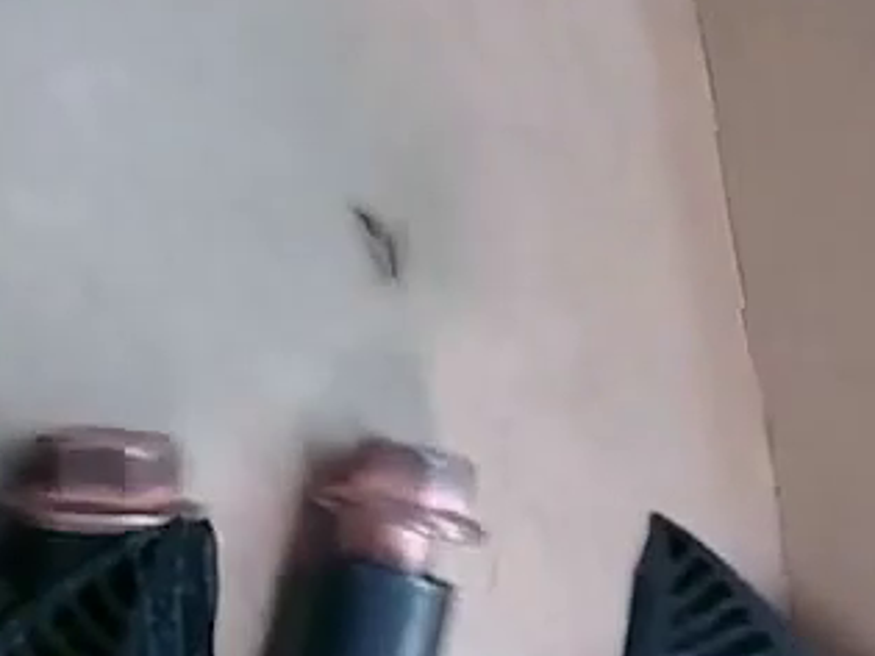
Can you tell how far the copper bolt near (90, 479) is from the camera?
~13.5 centimetres
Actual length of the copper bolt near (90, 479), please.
~2.0 centimetres
